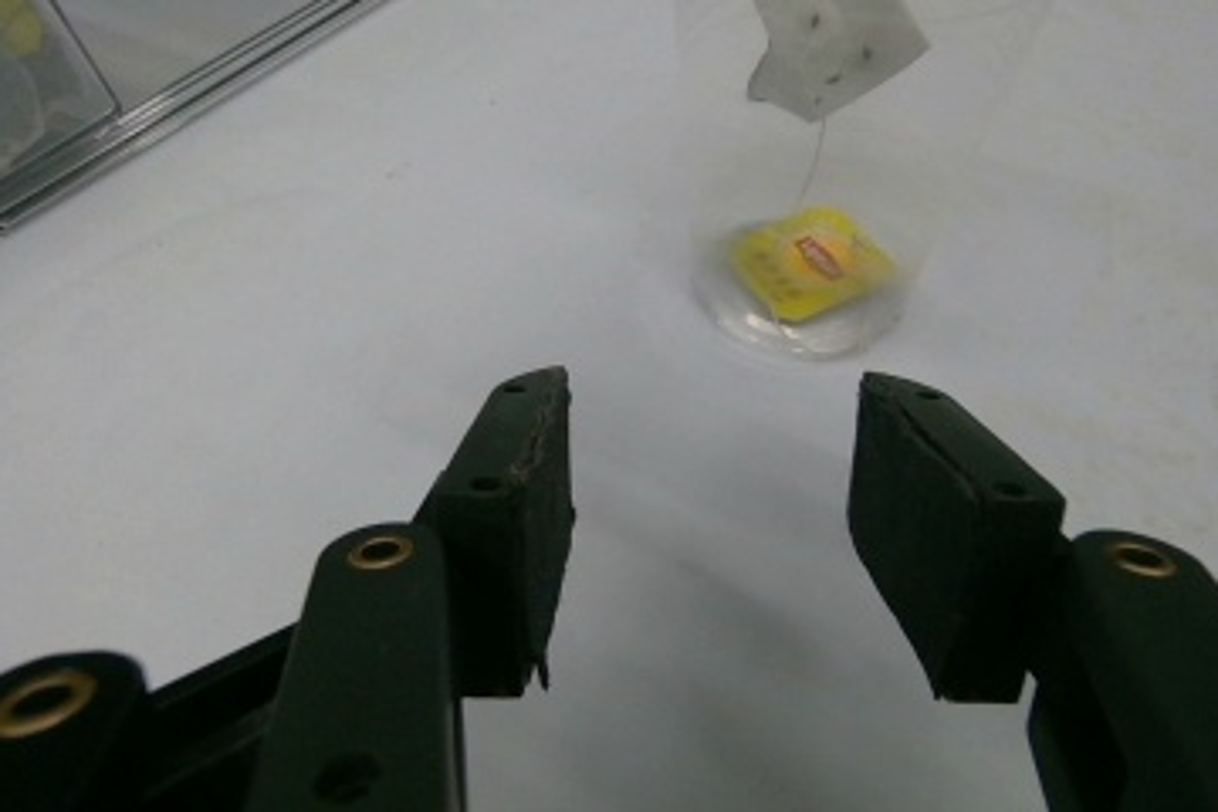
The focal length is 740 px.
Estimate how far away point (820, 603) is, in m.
0.124
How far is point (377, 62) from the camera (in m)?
0.237
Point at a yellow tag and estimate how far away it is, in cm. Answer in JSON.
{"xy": [810, 262], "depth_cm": 17.1}
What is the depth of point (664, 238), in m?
0.182
